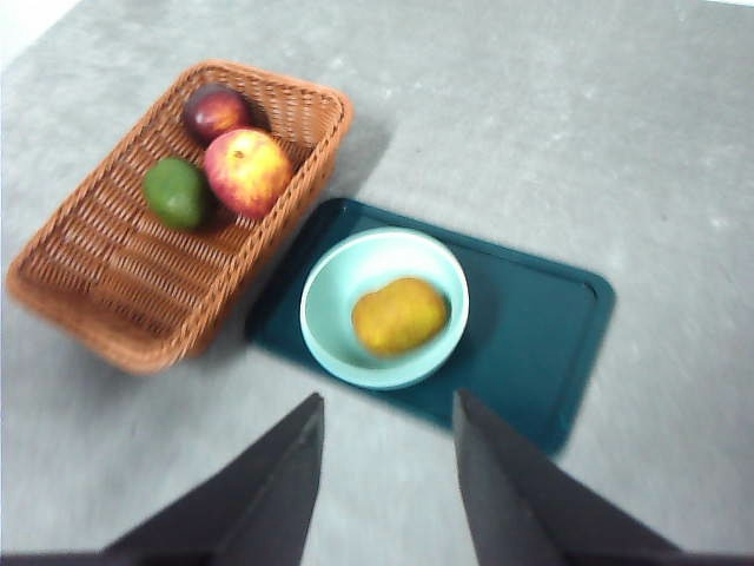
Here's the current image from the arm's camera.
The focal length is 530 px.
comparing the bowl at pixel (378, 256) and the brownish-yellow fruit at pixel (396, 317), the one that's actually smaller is the brownish-yellow fruit.
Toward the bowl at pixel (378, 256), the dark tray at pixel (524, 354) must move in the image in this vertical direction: up.
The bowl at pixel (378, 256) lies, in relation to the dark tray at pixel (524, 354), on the left side of it in the image.
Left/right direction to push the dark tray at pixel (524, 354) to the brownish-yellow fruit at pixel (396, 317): left.
